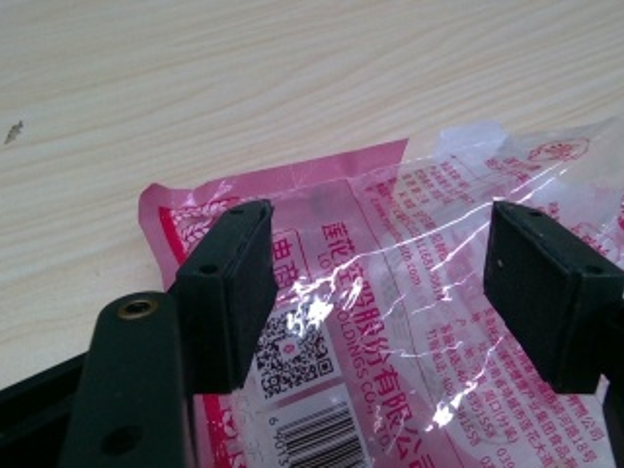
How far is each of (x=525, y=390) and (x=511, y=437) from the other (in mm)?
14

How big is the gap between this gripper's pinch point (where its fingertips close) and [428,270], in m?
0.021

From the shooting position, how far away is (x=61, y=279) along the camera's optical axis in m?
0.176

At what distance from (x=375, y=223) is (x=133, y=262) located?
0.102 meters

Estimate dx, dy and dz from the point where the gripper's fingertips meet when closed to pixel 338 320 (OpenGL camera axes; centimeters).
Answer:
(-1.3, -1.7, -0.9)

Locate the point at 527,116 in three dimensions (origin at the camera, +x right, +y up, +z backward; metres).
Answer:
(0.115, 0.063, -0.215)

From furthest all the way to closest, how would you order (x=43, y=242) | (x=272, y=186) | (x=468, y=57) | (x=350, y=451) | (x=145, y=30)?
(x=145, y=30)
(x=468, y=57)
(x=43, y=242)
(x=272, y=186)
(x=350, y=451)

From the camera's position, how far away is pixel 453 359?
0.390 feet

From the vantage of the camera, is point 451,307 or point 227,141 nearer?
point 451,307

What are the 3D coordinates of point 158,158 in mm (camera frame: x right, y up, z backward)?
(-73, 36, -211)

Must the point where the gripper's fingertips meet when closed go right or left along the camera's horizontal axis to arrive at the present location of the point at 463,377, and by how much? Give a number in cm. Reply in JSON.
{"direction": "right", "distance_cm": 2.3}

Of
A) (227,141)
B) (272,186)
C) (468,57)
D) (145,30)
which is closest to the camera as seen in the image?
(272,186)

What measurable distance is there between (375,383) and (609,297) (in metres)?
0.065

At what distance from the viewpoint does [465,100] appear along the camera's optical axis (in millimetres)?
225

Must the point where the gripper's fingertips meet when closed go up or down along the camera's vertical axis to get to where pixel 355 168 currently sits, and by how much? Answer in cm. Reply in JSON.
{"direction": "up", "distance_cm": 3.3}

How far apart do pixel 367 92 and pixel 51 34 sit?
0.202 metres

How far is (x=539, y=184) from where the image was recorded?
0.135m

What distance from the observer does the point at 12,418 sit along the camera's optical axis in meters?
0.067

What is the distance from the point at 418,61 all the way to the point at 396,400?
0.203 meters

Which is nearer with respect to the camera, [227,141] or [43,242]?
[43,242]

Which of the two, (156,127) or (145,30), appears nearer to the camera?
(156,127)

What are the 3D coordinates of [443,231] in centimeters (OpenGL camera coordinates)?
(4.2, 0.1, -13.1)

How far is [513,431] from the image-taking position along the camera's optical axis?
11.3 centimetres

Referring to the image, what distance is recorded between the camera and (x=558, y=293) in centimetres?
7.1

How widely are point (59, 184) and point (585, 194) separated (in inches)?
8.69

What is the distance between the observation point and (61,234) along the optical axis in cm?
18.8

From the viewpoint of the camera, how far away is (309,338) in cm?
12.0
